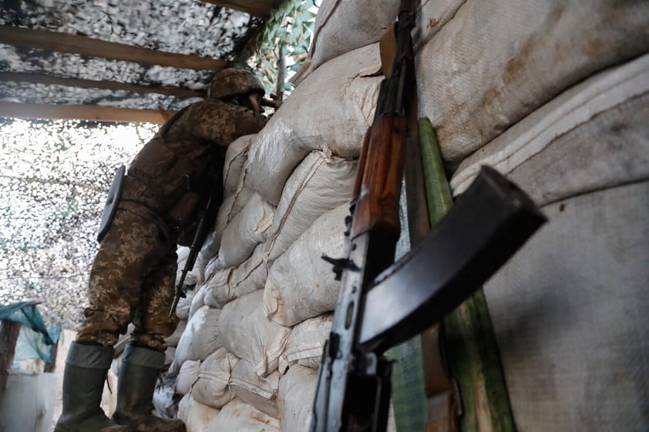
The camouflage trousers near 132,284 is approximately 0.38 meters in width.
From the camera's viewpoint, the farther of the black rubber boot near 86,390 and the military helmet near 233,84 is the military helmet.
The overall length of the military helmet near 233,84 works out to 0.26 meters.
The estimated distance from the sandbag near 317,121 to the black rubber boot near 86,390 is 1.57 meters.
